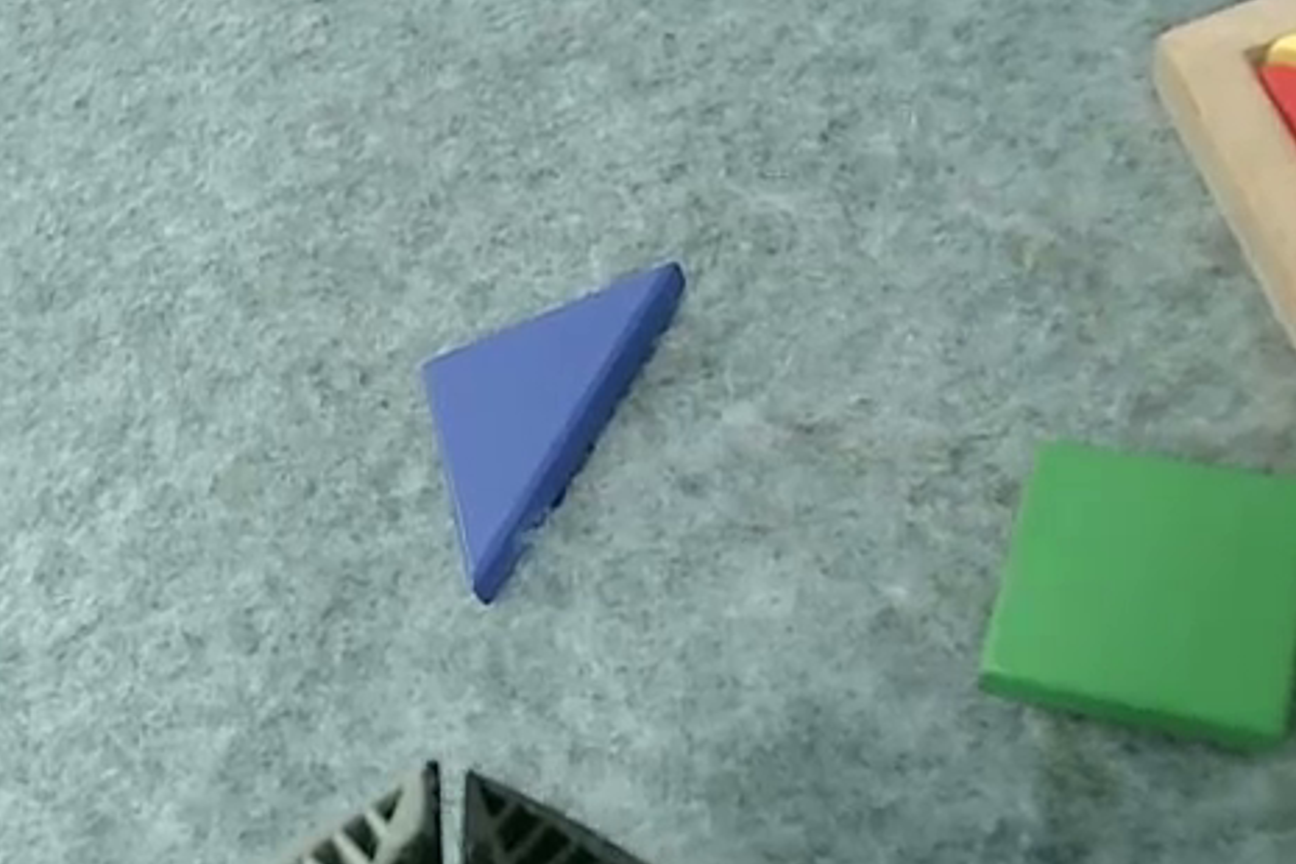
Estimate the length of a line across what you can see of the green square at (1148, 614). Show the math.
Physical size ≈ 3.5 cm
Opposite edges: (1128, 723), (1178, 460)
Apparent size = sqrt((1178 - 1128)^2 + (723 - 460)^2) = 268 px
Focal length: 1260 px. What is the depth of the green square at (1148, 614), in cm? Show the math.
Distance from the camera = focal length * physical size / apparent size = 1260 * 3.5 / 268 = 16.5 cm
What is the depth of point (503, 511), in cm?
19.7
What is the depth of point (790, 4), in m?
0.23
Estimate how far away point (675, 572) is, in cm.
18.8
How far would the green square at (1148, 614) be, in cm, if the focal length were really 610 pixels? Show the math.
Distance from the camera = focal length * physical size / apparent size = 610 * 3.5 / 268 = 8.0 cm
